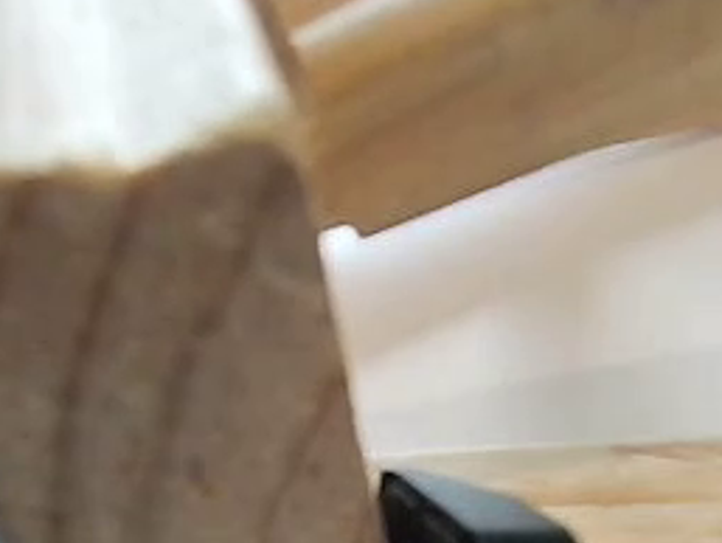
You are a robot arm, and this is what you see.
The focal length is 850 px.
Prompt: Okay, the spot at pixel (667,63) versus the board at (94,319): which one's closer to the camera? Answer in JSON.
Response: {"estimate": "board at (94,319)"}

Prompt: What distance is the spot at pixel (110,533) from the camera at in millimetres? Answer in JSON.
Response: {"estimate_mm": 61}

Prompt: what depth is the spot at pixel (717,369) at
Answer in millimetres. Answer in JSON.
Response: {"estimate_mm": 223}

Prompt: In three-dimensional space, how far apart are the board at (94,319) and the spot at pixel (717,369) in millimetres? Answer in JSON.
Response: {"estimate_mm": 199}

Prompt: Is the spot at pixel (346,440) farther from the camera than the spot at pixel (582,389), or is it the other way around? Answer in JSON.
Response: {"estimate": "spot at pixel (582,389)"}

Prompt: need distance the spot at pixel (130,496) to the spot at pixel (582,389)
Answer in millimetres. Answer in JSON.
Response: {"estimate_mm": 176}

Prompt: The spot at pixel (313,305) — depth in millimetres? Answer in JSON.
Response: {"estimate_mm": 58}

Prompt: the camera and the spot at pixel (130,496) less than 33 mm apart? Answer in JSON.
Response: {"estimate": false}

